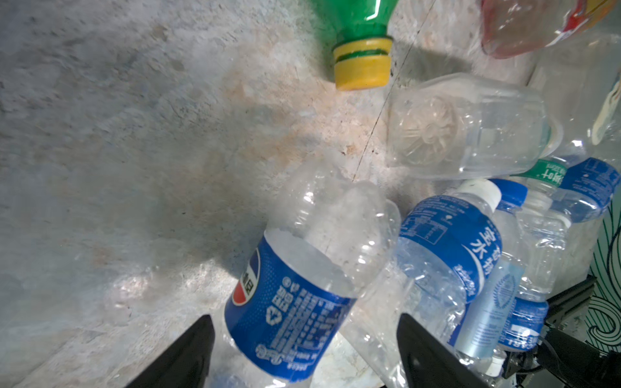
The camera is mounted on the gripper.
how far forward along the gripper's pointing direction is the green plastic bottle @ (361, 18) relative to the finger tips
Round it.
About 0.07 m

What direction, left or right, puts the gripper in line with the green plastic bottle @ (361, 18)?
Right

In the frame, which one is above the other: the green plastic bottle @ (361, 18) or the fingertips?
The green plastic bottle @ (361, 18)

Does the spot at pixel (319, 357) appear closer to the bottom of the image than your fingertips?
Yes

